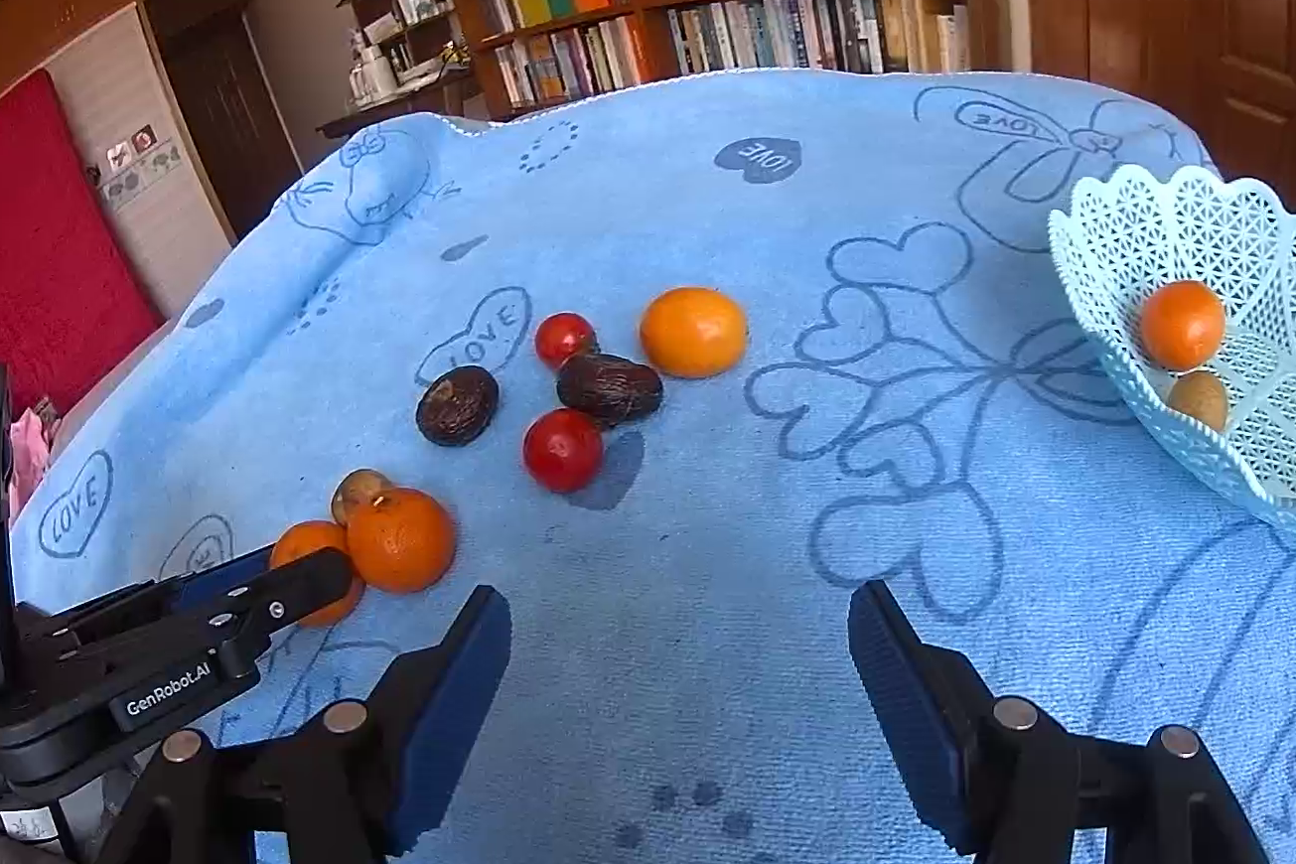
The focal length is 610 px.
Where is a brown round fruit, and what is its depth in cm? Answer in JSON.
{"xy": [456, 408], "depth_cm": 23.7}
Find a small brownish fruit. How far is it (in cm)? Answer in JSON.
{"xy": [616, 390], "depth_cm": 21.7}
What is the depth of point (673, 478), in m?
0.214
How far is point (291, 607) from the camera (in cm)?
15.6
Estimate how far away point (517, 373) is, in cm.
27.6
